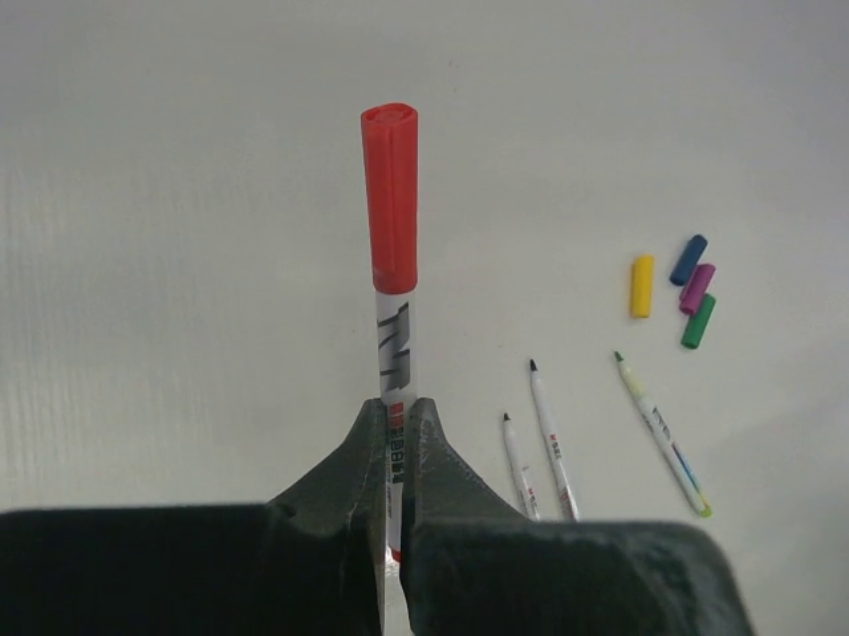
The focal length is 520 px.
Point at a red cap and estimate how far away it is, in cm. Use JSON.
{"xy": [390, 126], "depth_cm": 10.1}
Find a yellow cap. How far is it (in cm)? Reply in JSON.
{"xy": [644, 265], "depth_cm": 34.2}
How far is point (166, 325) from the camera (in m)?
0.225
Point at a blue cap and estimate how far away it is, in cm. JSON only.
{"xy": [685, 265], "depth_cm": 36.3}
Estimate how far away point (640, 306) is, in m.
0.339
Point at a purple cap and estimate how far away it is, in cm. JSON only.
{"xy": [694, 292], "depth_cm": 36.4}
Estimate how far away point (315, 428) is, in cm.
24.9
